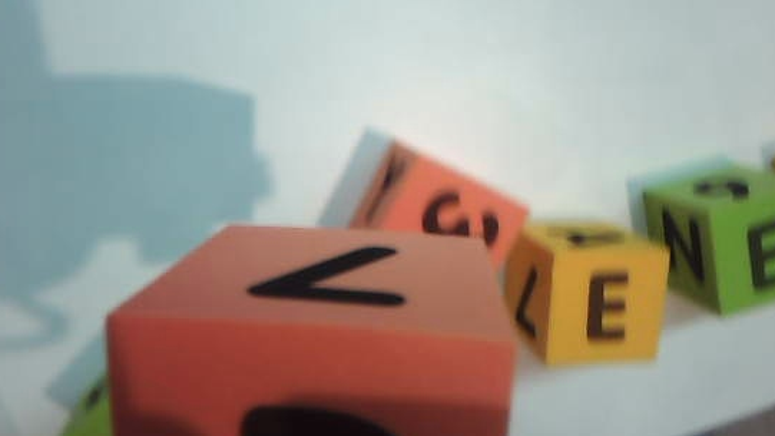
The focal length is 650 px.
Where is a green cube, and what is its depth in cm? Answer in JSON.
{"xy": [739, 230], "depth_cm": 27.0}
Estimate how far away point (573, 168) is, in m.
0.306
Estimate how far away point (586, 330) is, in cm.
26.6
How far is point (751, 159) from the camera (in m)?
0.321
